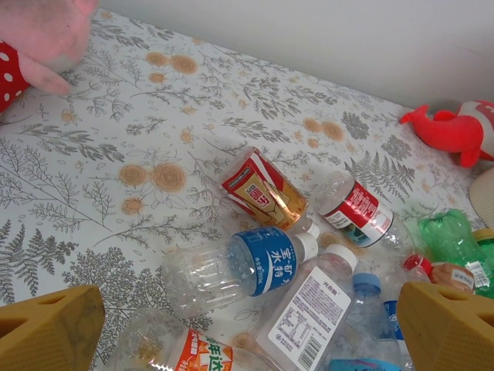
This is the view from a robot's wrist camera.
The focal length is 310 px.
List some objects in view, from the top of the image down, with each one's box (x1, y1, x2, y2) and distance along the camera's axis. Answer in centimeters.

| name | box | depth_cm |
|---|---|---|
| pink plush toy | [0, 0, 99, 114] | 31.7 |
| red plush toy | [400, 100, 494, 167] | 55.2 |
| clear plastic bottle | [219, 147, 319, 238] | 32.6 |
| clear plastic bottle | [312, 171, 414, 264] | 36.2 |
| green plastic bottle | [419, 209, 494, 298] | 41.1 |
| clear plastic bottle | [162, 227, 318, 318] | 28.3 |
| plastic bottle with white label | [252, 245, 357, 371] | 28.5 |
| bottle with red cap | [403, 254, 432, 282] | 37.0 |
| plastic bottle with orange label | [403, 254, 475, 294] | 37.1 |
| clear plastic bottle | [381, 266, 414, 370] | 36.2 |
| clear plastic bottle | [325, 273, 401, 371] | 32.2 |
| clear plastic bottle | [103, 308, 271, 371] | 24.0 |

